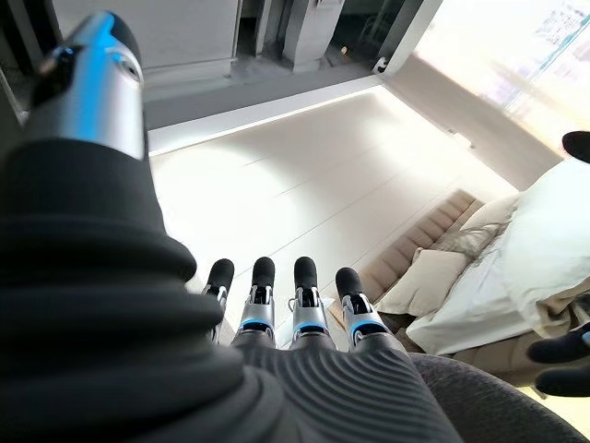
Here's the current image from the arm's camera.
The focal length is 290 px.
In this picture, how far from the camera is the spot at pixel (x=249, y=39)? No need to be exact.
Approximately 303 centimeters.
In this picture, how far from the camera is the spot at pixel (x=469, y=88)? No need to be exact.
Approximately 304 centimeters.
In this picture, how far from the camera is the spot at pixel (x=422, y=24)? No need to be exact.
Approximately 309 centimeters.
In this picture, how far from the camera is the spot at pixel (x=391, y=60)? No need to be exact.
Approximately 343 centimeters.
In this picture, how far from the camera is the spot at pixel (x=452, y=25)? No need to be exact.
Approximately 295 centimeters.
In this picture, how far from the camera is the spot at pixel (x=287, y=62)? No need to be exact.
Approximately 306 centimeters.
